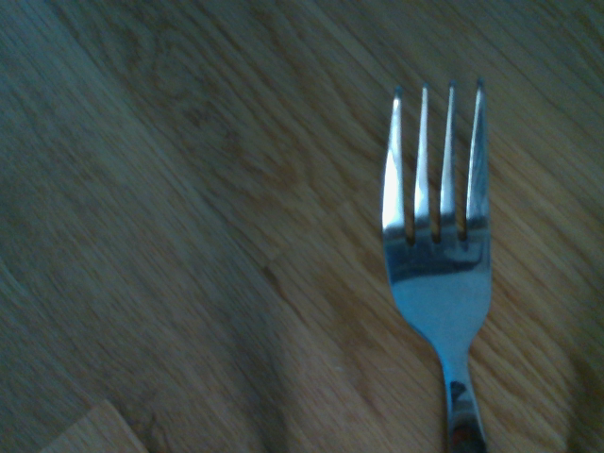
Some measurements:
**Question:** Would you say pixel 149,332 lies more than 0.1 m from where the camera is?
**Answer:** Yes

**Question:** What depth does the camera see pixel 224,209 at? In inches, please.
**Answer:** 6.0 in

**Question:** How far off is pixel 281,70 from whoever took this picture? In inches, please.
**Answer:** 6.2 in

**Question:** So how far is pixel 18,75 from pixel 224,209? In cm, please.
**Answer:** 6.7 cm

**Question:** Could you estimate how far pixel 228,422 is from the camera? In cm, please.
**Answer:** 14.9 cm

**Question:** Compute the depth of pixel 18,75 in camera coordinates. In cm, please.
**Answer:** 15.7 cm

